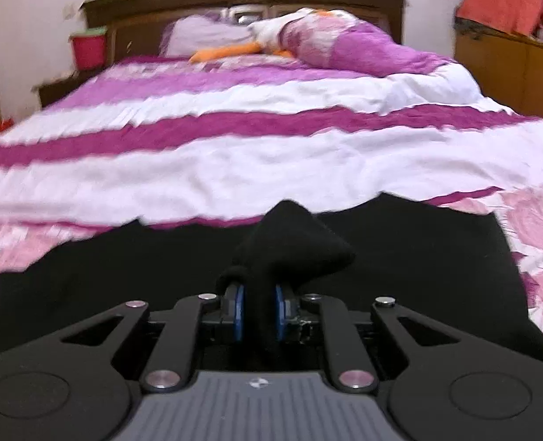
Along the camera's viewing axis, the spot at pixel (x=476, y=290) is 225 mm out.
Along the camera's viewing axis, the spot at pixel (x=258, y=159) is 416 mm out.
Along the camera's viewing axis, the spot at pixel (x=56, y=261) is 260 mm out.
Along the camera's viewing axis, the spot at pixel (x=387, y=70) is 887 mm out.
